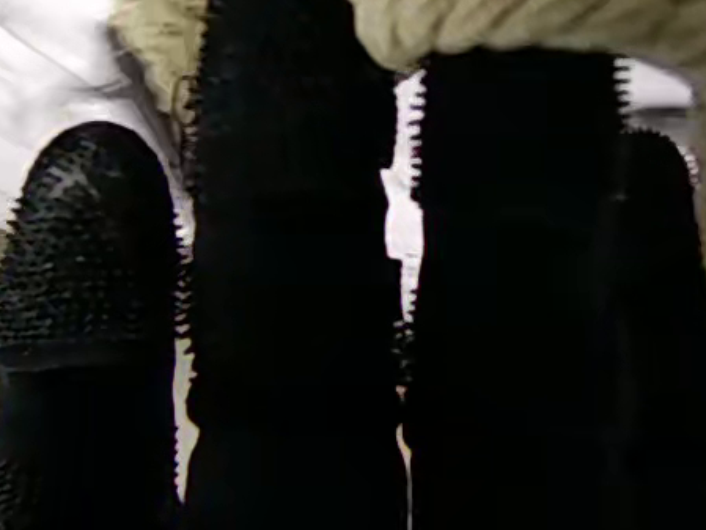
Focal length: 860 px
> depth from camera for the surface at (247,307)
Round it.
About 8 centimetres
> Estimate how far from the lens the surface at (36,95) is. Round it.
About 22 centimetres
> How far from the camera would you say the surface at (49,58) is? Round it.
About 19 centimetres
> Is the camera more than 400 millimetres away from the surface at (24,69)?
No
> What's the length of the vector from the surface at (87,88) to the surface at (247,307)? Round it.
About 15 centimetres
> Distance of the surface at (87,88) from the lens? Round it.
About 20 centimetres
